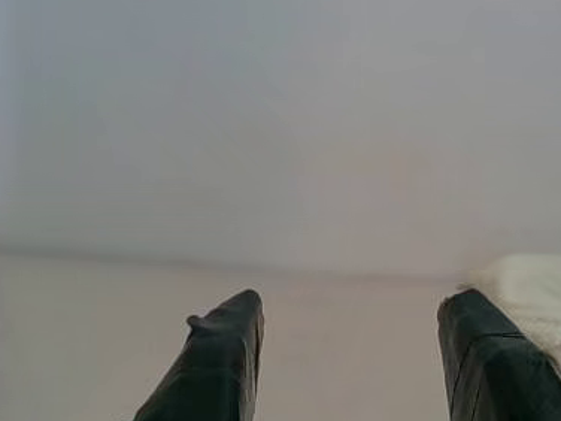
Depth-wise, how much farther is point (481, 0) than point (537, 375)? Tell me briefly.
The camera's distance to point (481, 0) is greater than its distance to point (537, 375) by 31.9 inches.

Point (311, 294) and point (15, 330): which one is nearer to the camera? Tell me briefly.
Point (311, 294) and point (15, 330) differ in depth, and the closer of them is point (15, 330).

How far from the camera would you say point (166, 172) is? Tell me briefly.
Point (166, 172) sits 35.6 inches from the camera.

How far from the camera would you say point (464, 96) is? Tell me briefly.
Point (464, 96) lies at roughly 36.6 inches from the camera.

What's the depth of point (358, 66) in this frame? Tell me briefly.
Point (358, 66) appears at a camera distance of 35.1 inches.

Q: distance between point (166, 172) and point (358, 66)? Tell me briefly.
The direct distance between point (166, 172) and point (358, 66) works out to 12.7 inches.

